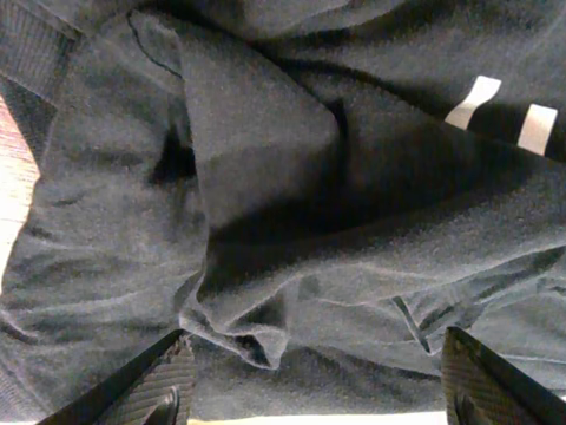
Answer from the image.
- Are my finger tips less than 3 inches off from the cloth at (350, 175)? Answer yes or no.
= Yes
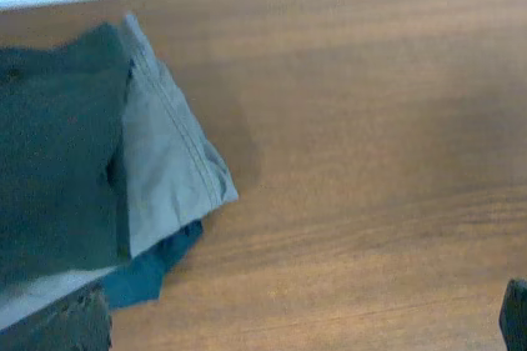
- Are my finger tips less than 21 inches off from the wrinkled cloth at (20, 190)? Answer yes or no.
= Yes
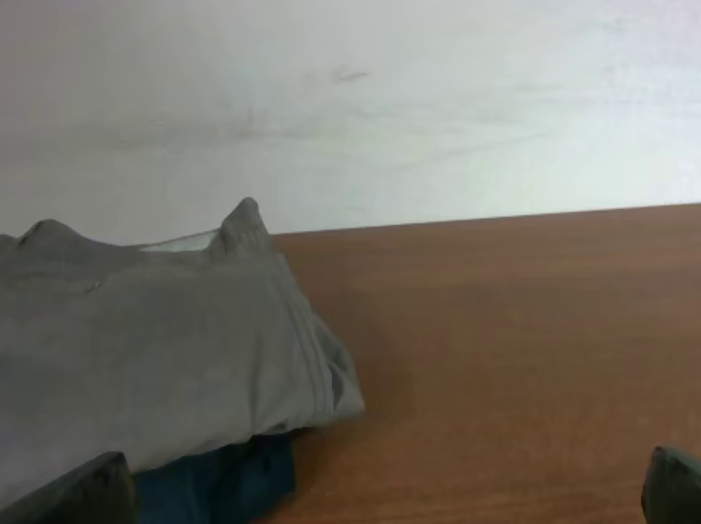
- Are my finger tips less than 10 inches off from the navy garment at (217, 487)? Answer yes or no.
= Yes
